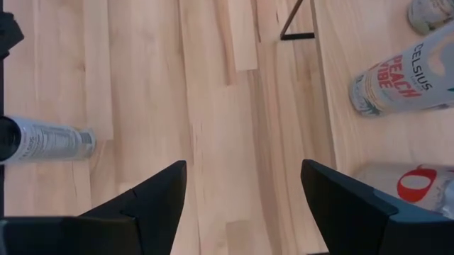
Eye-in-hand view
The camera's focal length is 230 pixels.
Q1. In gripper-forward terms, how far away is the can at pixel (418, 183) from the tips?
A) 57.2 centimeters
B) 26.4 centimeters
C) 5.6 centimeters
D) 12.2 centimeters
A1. C

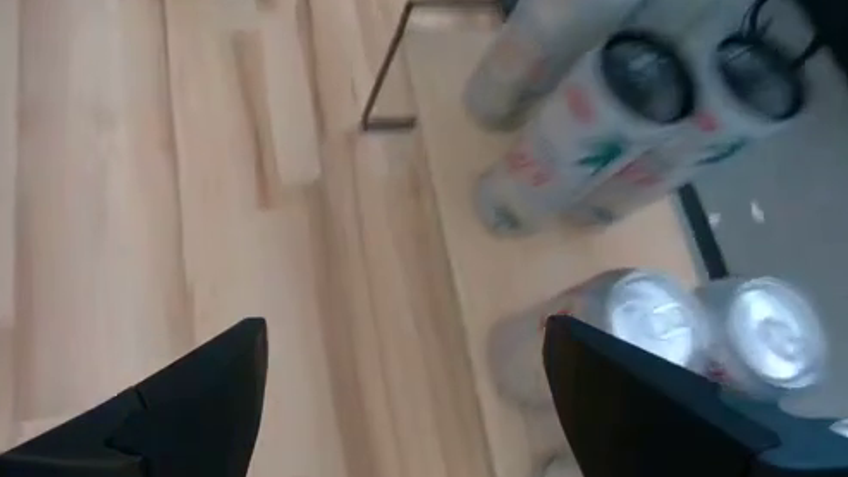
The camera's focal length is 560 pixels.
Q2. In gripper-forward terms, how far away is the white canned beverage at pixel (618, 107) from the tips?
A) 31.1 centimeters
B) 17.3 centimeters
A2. B

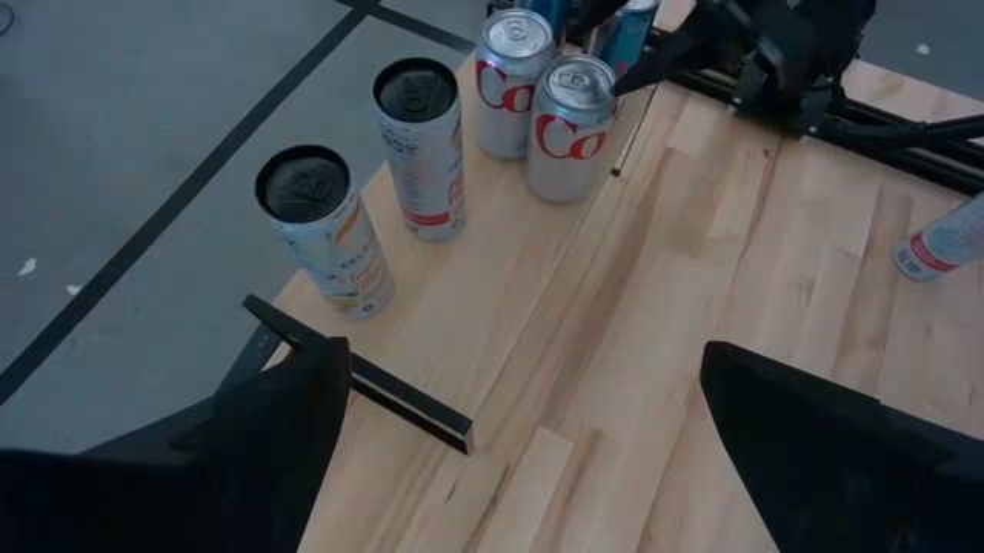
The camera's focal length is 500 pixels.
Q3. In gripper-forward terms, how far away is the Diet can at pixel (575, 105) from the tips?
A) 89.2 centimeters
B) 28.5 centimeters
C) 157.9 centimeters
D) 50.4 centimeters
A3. B

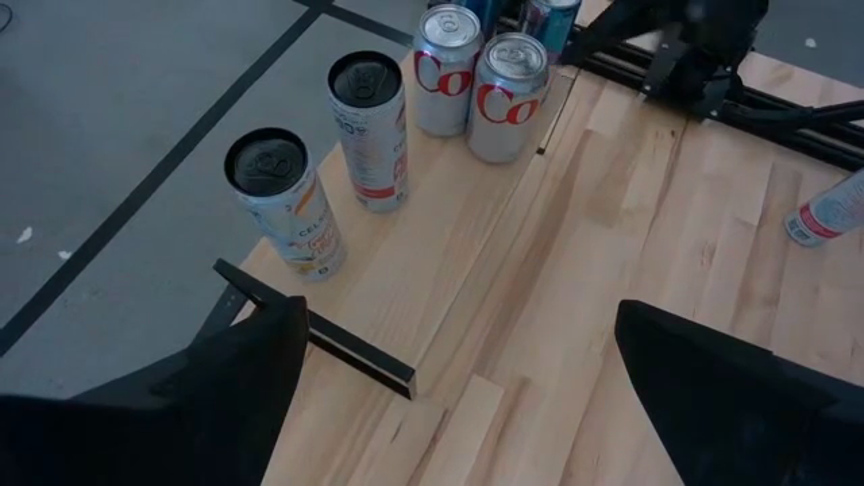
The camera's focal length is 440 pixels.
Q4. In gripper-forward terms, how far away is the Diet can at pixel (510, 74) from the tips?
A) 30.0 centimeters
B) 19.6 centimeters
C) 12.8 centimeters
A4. A

